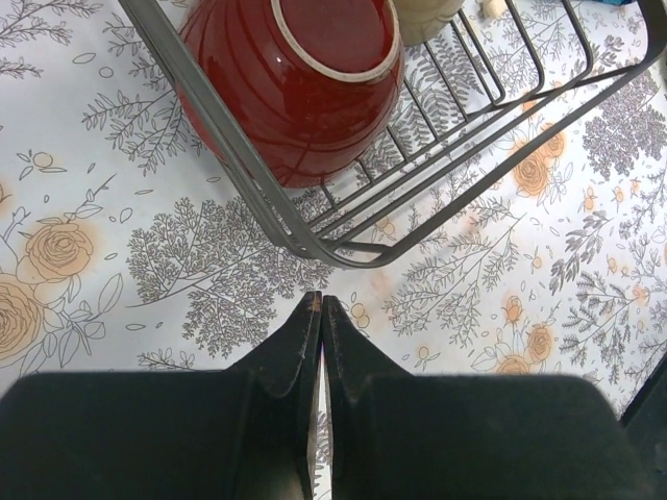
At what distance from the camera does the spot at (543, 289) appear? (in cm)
Around 33.0 cm.
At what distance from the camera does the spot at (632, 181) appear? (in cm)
Around 39.3 cm.
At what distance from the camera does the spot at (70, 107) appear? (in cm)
Around 20.0 cm.
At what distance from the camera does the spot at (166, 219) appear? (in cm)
Around 21.5 cm.
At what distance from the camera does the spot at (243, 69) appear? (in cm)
Around 16.0 cm.
